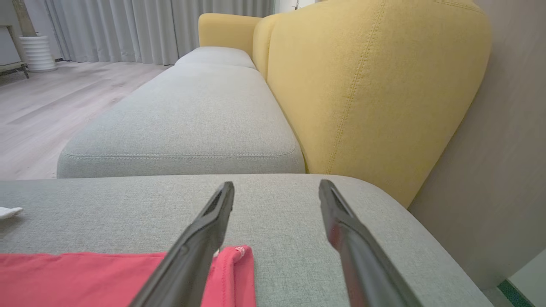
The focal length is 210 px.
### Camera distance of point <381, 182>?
49.3 centimetres

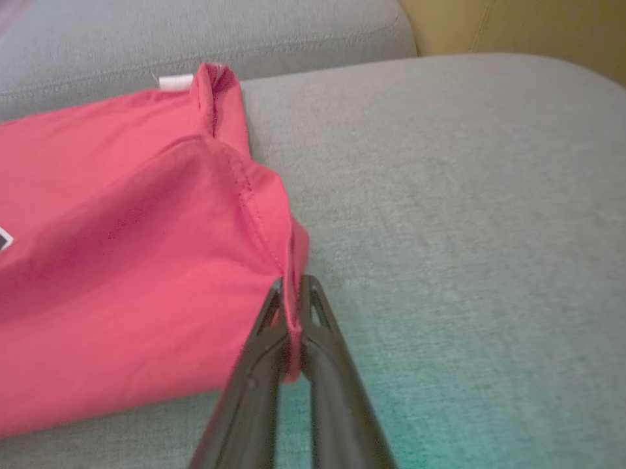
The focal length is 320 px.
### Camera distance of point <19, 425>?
9.6 centimetres

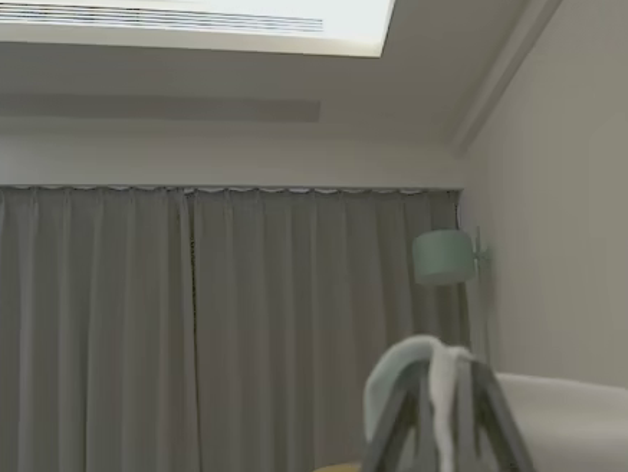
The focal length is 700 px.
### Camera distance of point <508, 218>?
296.4 centimetres

